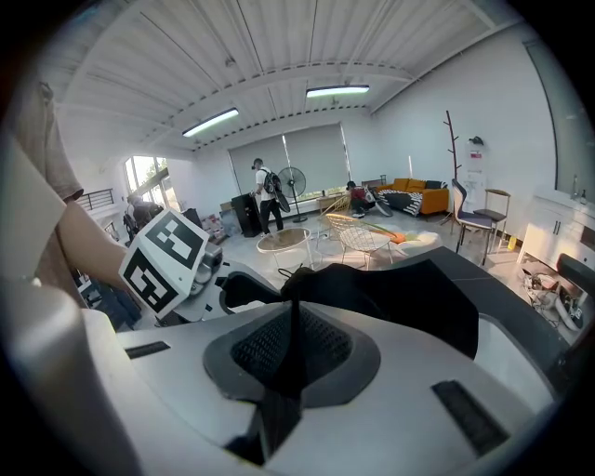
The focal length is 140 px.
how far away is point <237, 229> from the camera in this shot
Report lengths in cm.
400.3
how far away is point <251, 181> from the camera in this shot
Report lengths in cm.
404.4
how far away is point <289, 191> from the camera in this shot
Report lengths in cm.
363.5
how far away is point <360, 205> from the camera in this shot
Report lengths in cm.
303.7
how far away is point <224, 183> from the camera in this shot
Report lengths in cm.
398.7
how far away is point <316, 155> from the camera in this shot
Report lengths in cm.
374.3
